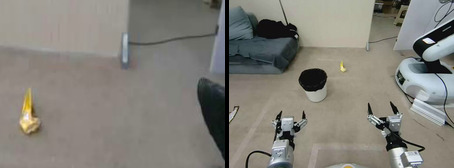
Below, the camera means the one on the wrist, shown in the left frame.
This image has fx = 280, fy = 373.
Prompt: Along the camera's depth axis, how much farther is the spot at column 81, row 49 than the spot at column 124, row 153?
1. 63 centimeters
2. 137 centimeters
3. 299 centimeters
4. 651 centimeters
Response: 1.

Prompt: How far from the spot at column 163, row 16 is the yellow wrapper near column 28, row 116?
1. 163 centimeters
2. 85 centimeters
Response: 1.

Prompt: how far the spot at column 40, row 134 from the spot at column 211, row 36
1. 892 centimeters
2. 492 centimeters
3. 149 centimeters
4. 271 centimeters
Response: 3.

Prompt: What depth does the camera see the yellow wrapper near column 28, row 116 at?
1. 214 centimeters
2. 98 centimeters
3. 1022 centimeters
4. 468 centimeters
Response: 2.

Prompt: Calculate the distance from the spot at column 124, row 153 to the spot at column 196, row 13.
1. 42 centimeters
2. 87 centimeters
3. 183 centimeters
Response: 3.

Prompt: Is the spot at column 196, row 13 more in the foreground than the spot at column 211, row 36?
1. No
2. Yes
Response: 1.

Prompt: I'm wondering how far the spot at column 81, row 49 is from the spot at column 103, row 35.
1. 13 centimeters
2. 7 centimeters
Response: 1.

Prompt: Between the spot at column 103, row 35 and the spot at column 163, row 16, which is further from where the shot was taken?
1. the spot at column 103, row 35
2. the spot at column 163, row 16
Response: 2.

